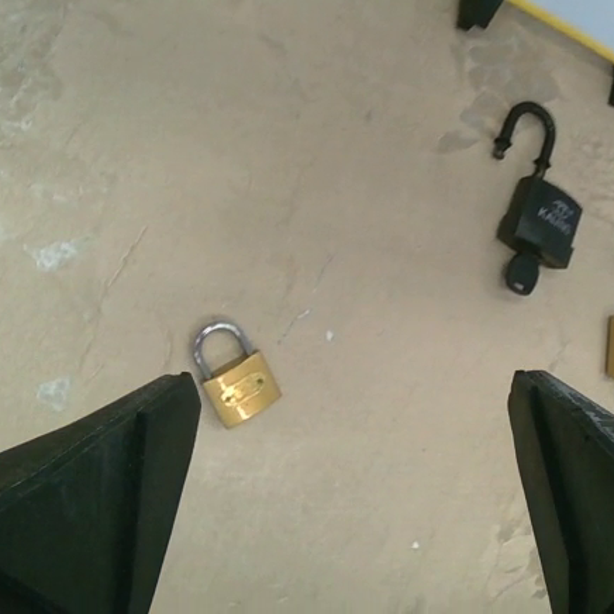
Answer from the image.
**To keep clear of the brass padlock at (244, 389), should the operator jog the gripper to the right or left, as seen in the camera image? Format: JSON**
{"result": "right"}

**In a photo editor, should I drag the brass padlock at (244, 389) right or left to bring it horizontally closer to the black padlock at (538, 226)? Format: JSON**
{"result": "right"}

**Is a leftward sweep from the image centre the one that risks meeting the black padlock at (538, 226)? Format: JSON**
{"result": "no"}

